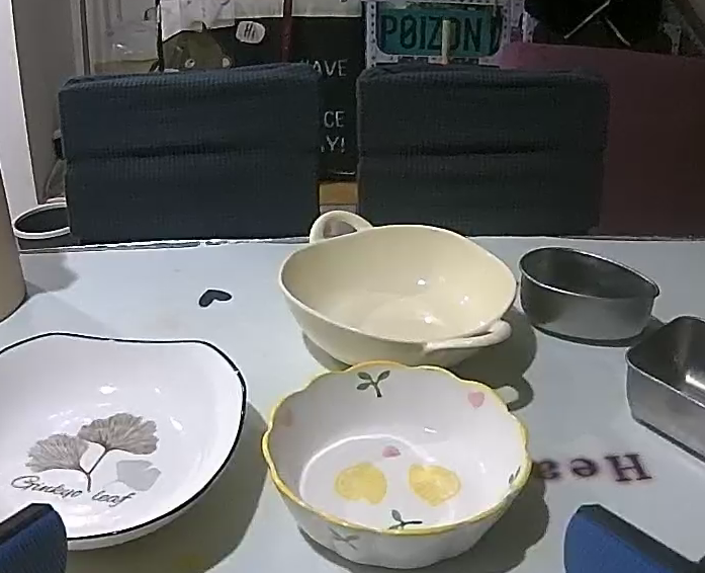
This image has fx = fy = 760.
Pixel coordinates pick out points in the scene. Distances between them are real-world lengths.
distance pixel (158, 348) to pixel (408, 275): 231 millimetres
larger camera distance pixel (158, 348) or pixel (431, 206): pixel (431, 206)
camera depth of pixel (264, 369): 535 millimetres
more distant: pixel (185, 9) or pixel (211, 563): pixel (185, 9)
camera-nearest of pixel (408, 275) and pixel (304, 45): pixel (408, 275)
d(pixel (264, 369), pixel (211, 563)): 185 millimetres
